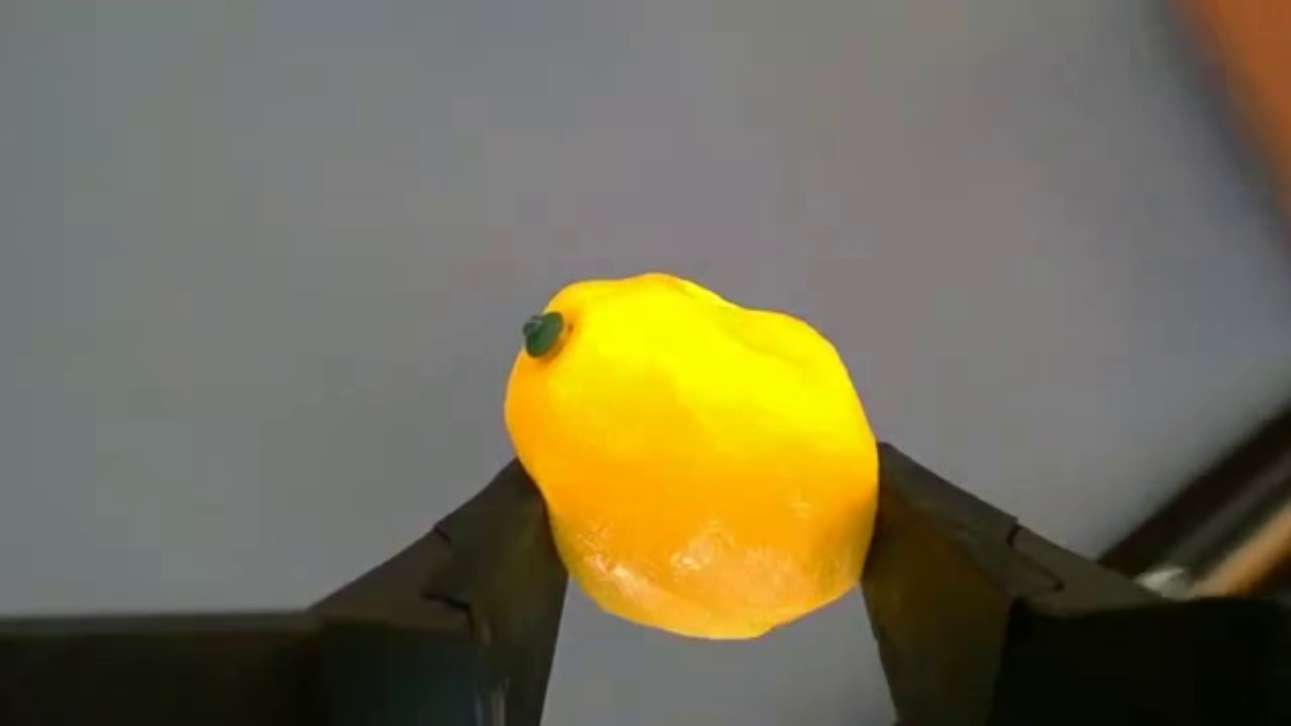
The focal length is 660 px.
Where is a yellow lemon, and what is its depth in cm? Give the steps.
Pixel: (692, 436)
Opposite edges: (625, 279), (773, 626)
Span in pixels = √((773 − 625)² + (626 − 279)²) = 377 px
Physical span ≈ 5.4 cm
Distance = focal length × physical span ÷ span in pixels = 660 × 5.4 ÷ 377 = 9.5 cm
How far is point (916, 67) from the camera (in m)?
0.23
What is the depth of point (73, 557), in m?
0.18
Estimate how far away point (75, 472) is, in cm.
17.8
